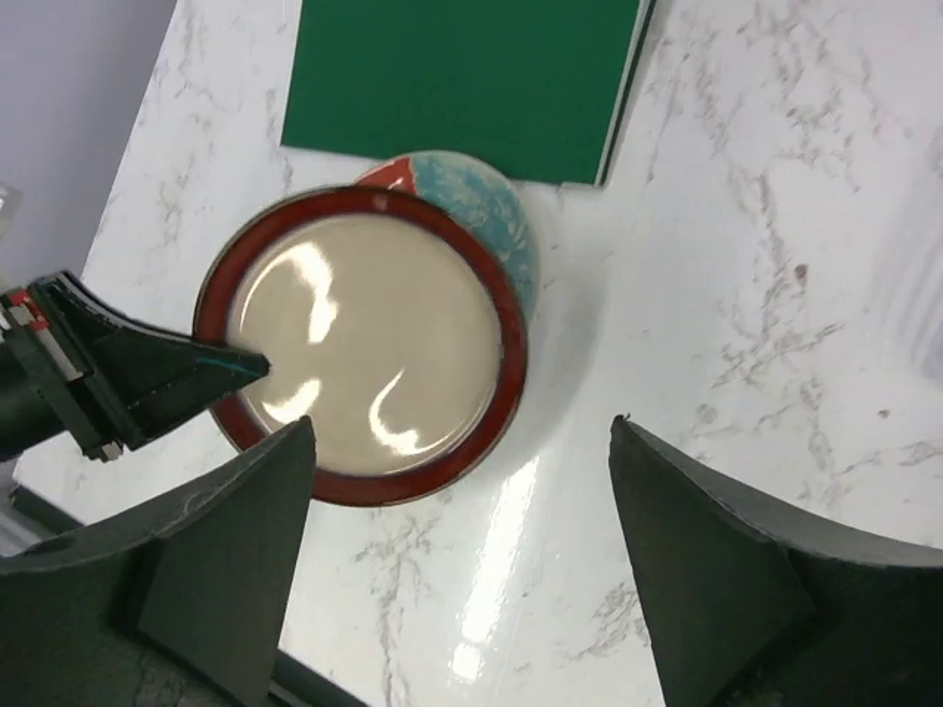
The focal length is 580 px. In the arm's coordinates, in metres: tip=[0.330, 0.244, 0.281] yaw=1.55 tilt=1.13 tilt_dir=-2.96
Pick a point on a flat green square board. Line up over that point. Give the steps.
Flat green square board: pixel (472, 74)
Going straight down, the gripper lands at: (620, 466)
Offset right in the image ≈ -0.091 m
Offset up in the image ≈ 0.311 m
Image right, in the arm's axes = (cos(yaw), sin(yaw)) = (cos(1.55), sin(1.55)) = (0.021, 1.000)
Image up, in the arm's axes = (-sin(yaw), cos(yaw)) = (-1.000, 0.021)
Move = offset right × image right + offset up × image up = -0.091 × (0.021, 1.000) + 0.311 × (-1.000, 0.021) = (-0.313, -0.084) m
New position = tip + move = (0.330, 0.244) + (-0.313, -0.084) = (0.017, 0.160) m
Length of the move = √((-0.313)² + (-0.084)²) = 0.324 m
Lined up before the move (within 0.02 m)? 0.324 ≥ 0.02, so no
